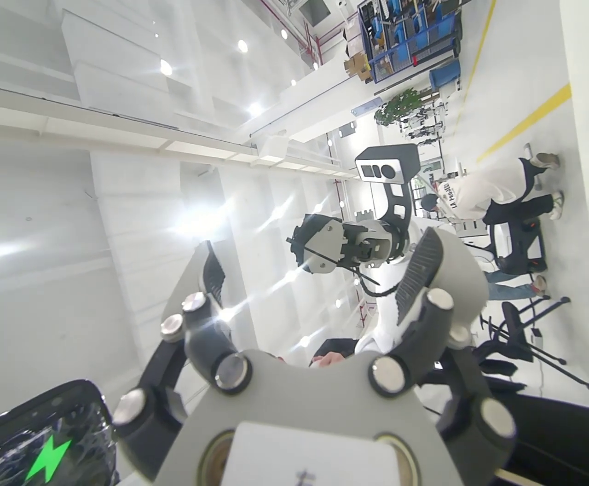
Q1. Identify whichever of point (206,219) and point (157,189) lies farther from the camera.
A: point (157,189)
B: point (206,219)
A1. B

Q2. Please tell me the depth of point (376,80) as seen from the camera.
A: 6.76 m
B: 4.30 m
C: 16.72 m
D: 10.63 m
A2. B

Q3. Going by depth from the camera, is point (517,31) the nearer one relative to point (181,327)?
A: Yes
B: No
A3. B

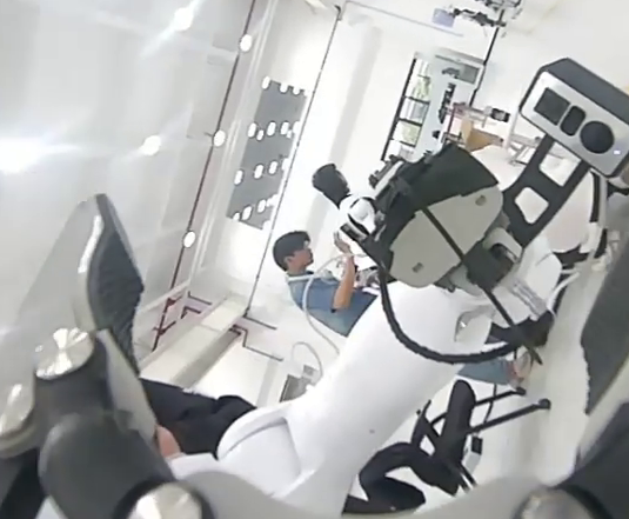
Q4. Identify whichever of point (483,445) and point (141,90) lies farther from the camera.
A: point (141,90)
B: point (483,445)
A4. A

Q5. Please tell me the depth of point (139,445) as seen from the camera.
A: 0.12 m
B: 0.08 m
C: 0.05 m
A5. B

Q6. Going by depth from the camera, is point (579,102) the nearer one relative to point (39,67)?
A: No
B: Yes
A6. B

